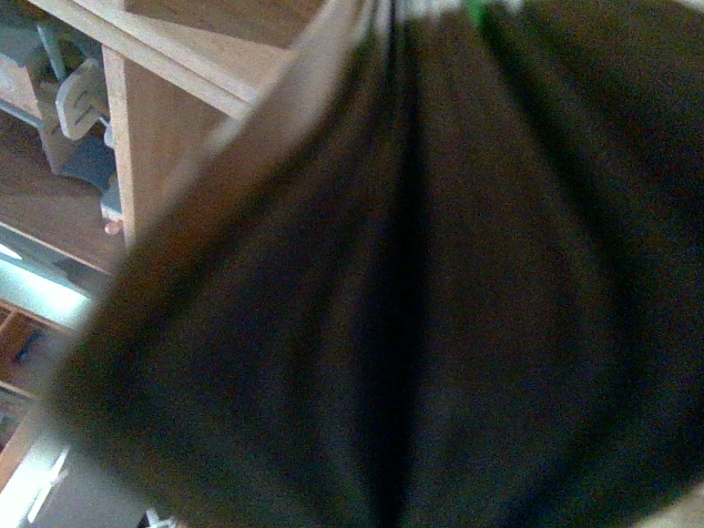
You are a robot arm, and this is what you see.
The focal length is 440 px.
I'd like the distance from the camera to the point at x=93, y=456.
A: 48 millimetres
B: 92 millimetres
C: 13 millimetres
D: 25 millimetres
B
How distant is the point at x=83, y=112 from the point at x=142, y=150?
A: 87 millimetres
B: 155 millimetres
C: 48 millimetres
B
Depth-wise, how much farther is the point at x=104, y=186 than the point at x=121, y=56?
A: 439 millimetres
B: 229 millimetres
A
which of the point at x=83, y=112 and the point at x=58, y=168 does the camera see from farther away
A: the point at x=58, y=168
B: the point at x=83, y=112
A
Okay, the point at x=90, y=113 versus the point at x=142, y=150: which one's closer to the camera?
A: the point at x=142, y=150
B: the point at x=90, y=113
A
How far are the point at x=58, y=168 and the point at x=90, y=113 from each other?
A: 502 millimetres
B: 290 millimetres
B
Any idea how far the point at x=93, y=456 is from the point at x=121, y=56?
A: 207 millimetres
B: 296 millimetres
B
